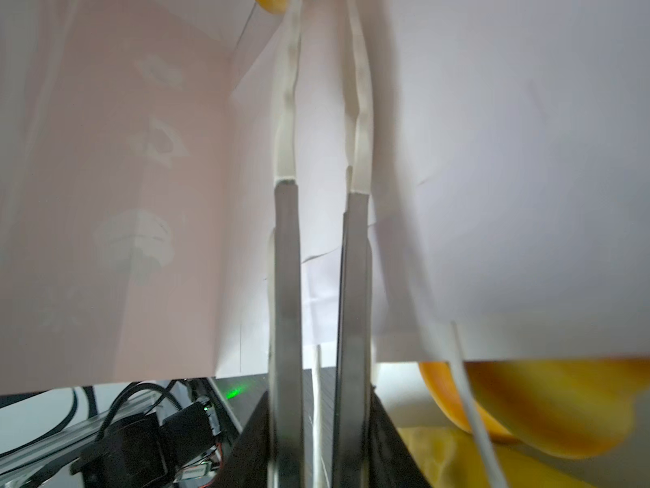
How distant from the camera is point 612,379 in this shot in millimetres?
77

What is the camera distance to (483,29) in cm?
7.2

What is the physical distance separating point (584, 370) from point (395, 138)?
0.274 ft

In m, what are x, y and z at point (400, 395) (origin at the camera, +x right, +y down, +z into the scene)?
(0.047, 0.088, 0.168)

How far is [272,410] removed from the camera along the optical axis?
0.073 meters

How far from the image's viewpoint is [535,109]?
0.062m

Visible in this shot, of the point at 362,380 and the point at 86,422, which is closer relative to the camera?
the point at 362,380

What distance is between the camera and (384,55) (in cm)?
9.6

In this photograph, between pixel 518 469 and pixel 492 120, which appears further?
pixel 518 469

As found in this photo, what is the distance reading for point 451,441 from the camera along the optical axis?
10.9 cm

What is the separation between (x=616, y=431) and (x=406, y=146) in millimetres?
100

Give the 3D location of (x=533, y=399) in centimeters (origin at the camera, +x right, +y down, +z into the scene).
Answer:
(6.2, 4.3, 8.1)

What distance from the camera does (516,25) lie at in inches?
2.62

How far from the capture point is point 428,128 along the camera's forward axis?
0.270 feet

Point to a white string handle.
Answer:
[477,426]

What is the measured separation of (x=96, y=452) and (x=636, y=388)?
0.454 m

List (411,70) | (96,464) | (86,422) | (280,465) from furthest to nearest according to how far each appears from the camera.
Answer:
(86,422), (96,464), (411,70), (280,465)
